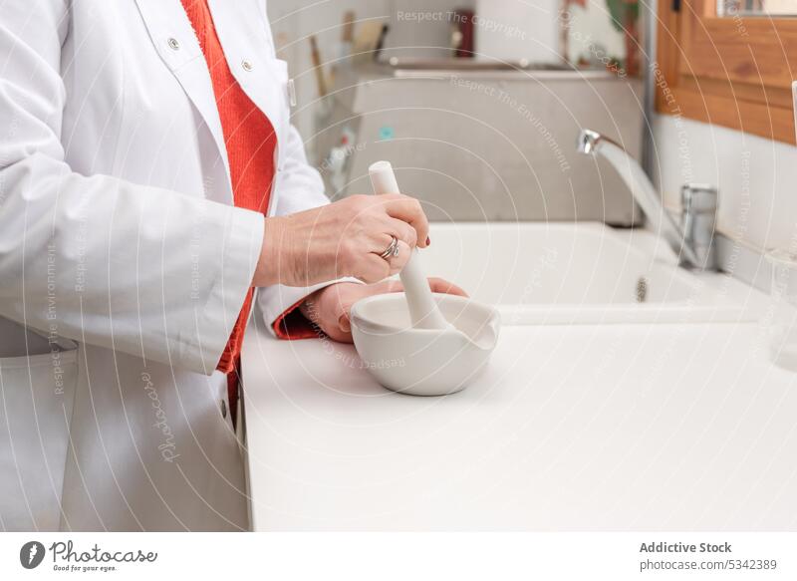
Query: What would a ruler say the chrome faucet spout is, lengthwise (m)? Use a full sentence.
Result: In real life, the chrome faucet spout is about 0.20 m long.
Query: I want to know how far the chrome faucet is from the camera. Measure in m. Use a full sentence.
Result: In camera coordinates, the chrome faucet has a depth of 1.60 m.
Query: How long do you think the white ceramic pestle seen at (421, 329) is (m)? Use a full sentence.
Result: The longest visible dimension of the white ceramic pestle seen at (421, 329) is 0.20 m.
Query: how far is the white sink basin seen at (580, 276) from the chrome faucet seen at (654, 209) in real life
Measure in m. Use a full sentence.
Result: In the real scene, the chrome faucet seen at (654, 209) and the white sink basin seen at (580, 276) are separated by 0.17 m, point to point.
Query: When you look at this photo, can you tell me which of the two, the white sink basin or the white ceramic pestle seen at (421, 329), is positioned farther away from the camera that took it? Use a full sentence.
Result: Of the two, the white sink basin and the white ceramic pestle seen at (421, 329), the farther is the white sink basin.
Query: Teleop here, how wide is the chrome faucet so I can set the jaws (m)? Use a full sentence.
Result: For the chrome faucet, the width is 0.06 m.
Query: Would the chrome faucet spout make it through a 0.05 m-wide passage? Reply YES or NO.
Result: YES
